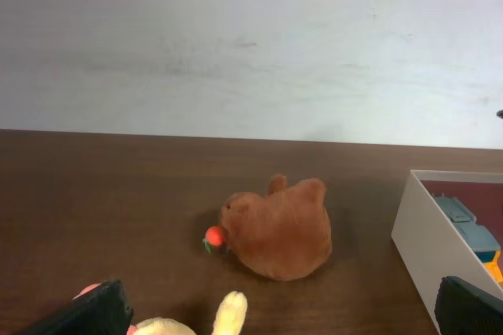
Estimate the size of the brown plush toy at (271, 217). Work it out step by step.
Physical span ≈ 11.1 cm
Edge pixels: (232, 195), (330, 250)
Apparent span = √((330 − 232)² + (250 − 195)²) = 112 px
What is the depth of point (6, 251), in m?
0.33
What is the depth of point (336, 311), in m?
0.30
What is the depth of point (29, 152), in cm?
52.0
